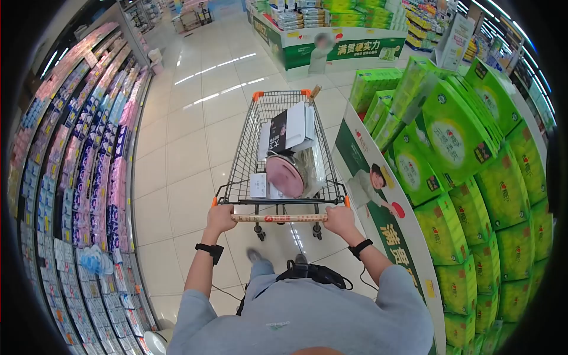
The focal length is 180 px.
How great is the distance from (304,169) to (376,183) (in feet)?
1.580

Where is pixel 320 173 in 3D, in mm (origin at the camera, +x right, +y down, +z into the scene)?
(185, 5, 923)

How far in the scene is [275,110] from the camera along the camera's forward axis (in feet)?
4.240

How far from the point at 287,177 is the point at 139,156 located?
214.1cm

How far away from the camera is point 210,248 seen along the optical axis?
0.484 metres

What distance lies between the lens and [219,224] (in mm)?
539

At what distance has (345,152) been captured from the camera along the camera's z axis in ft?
4.613

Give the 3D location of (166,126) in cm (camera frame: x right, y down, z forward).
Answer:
(-164.4, -64.1, 209.3)

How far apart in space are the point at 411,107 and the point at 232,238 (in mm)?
1626

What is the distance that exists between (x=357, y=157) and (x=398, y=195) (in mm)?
457

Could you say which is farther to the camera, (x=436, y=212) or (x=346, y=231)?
(x=436, y=212)

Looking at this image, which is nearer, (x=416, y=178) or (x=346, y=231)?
(x=346, y=231)

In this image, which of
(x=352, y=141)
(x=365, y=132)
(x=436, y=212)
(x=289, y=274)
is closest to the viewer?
(x=289, y=274)

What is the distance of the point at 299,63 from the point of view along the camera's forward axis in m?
2.045

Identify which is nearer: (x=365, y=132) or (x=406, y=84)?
(x=406, y=84)

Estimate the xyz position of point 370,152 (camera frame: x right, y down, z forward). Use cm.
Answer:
(52.6, -12.0, 101.5)

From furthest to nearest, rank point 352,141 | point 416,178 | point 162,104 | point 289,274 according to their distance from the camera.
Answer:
point 162,104
point 352,141
point 416,178
point 289,274

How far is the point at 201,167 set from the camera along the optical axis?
1799 millimetres

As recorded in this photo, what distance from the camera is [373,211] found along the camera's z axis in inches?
48.49

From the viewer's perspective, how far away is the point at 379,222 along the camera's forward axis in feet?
3.806

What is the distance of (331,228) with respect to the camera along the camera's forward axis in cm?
53.4

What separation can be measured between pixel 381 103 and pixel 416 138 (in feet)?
0.845

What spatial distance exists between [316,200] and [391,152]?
20.90 inches
